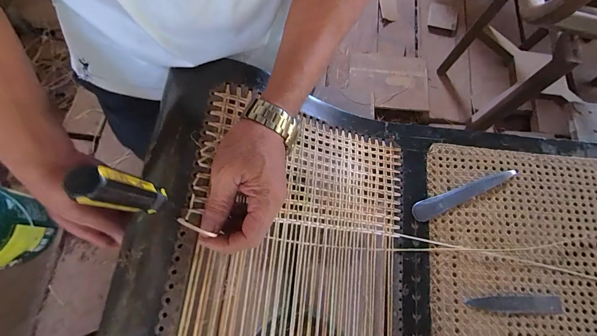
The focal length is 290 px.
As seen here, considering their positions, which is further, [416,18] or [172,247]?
[416,18]

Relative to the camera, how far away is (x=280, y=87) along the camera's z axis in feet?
0.957

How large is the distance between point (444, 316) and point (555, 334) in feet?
0.512

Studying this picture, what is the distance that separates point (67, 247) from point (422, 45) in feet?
5.965

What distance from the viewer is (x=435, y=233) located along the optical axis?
17.10 inches

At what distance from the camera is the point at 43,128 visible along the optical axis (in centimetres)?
34.3

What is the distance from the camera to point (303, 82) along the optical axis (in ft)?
0.964

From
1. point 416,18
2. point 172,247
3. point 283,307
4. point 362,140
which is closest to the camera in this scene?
point 172,247

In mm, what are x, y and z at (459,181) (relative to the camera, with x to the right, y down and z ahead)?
(261, 22, 454)

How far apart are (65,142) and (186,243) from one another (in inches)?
7.99

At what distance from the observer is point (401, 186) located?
455 mm

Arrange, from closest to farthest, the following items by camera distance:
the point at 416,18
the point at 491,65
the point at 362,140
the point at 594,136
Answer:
1. the point at 362,140
2. the point at 594,136
3. the point at 491,65
4. the point at 416,18

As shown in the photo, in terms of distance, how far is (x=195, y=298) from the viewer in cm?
30.2

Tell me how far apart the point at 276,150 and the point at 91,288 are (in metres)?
1.136

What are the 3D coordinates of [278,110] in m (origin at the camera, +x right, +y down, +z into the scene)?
(-0.019, -0.057, 0.290)

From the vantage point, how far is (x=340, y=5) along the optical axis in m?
0.287

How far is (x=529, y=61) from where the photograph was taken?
991 mm

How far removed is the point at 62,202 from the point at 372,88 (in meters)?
1.276

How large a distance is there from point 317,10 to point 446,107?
1281mm

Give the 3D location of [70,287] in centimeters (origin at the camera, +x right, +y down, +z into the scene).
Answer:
(-80.2, 42.2, 109.1)

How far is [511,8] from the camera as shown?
1.609 meters

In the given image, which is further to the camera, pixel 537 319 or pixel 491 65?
pixel 491 65

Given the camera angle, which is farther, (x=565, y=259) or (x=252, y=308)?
(x=565, y=259)
